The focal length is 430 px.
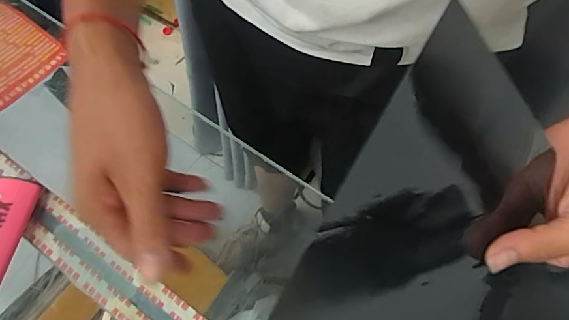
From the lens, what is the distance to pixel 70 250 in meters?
0.324

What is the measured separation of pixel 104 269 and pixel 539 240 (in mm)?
295

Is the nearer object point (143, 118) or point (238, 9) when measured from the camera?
point (143, 118)

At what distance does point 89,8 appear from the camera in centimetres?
24.4

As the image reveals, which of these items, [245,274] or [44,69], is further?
[245,274]

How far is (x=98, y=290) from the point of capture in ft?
1.030

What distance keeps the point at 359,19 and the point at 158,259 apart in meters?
0.208

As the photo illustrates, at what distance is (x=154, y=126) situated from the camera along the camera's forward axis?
0.242 m

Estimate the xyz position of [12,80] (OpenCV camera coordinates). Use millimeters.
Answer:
(-260, -76, 388)

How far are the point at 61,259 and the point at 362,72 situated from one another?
309mm

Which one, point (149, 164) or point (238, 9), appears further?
point (238, 9)

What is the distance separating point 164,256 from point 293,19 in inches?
8.05

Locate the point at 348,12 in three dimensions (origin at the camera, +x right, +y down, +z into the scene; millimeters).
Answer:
(43, -102, 301)

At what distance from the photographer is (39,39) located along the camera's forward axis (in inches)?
16.16

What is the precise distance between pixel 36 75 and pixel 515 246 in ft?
1.372

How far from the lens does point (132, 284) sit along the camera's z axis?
12.54 inches

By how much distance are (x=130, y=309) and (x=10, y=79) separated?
25.0 cm

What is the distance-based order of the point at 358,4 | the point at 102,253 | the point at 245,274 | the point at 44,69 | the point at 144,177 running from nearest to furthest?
1. the point at 144,177
2. the point at 358,4
3. the point at 102,253
4. the point at 44,69
5. the point at 245,274

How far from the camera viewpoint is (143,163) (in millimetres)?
236

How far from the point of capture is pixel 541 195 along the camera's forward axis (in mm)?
307

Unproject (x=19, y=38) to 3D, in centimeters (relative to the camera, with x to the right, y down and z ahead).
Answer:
(-27.0, -12.3, 41.1)

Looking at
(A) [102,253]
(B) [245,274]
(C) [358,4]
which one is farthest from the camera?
(B) [245,274]

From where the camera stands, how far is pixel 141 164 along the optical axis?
23.5 centimetres
